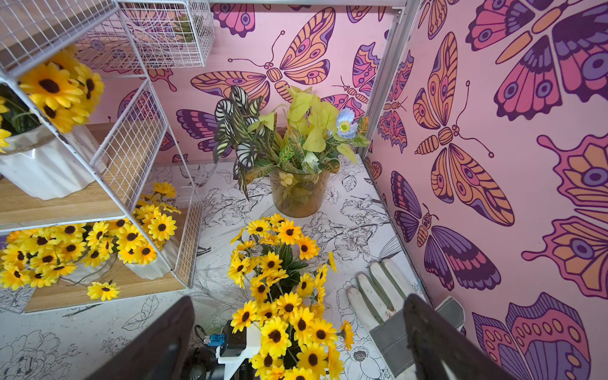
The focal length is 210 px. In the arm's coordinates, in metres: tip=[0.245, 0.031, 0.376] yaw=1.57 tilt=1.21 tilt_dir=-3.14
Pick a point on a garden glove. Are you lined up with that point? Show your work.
Garden glove: at (388, 295)
Going straight down, the gripper lands at: (299, 363)
Offset right in the picture: about 0.185 m
Offset up in the picture: about 0.119 m
Picture right, in the arm's axes = (cos(yaw), sin(yaw)) = (cos(1.57), sin(1.57)) = (0.001, 1.000)
Picture up, in the arm's axes = (-sin(yaw), cos(yaw)) = (-1.000, 0.001)
Move = offset right * picture right + offset up * picture up = 0.185 * (0.001, 1.000) + 0.119 * (-1.000, 0.001) = (-0.119, 0.185) m
Goal = tip + move = (0.245, 0.031) + (-0.119, 0.185) = (0.126, 0.216) m
Length of the move = sqrt((-0.119)^2 + 0.185^2) = 0.220 m
Lined up (within 0.02 m)? 0.220 >= 0.02, so no
